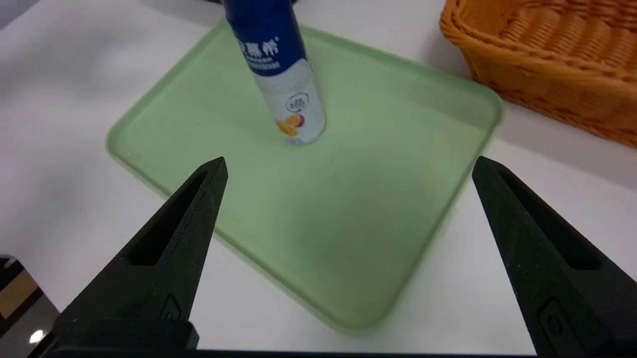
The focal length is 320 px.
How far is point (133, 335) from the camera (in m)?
0.056
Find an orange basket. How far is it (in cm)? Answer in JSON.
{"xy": [529, 53], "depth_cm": 23.8}
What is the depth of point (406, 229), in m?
0.280
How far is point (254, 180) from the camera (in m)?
0.330
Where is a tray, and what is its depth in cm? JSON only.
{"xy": [337, 204], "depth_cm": 30.2}
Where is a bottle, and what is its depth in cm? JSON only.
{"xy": [262, 19], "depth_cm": 21.1}
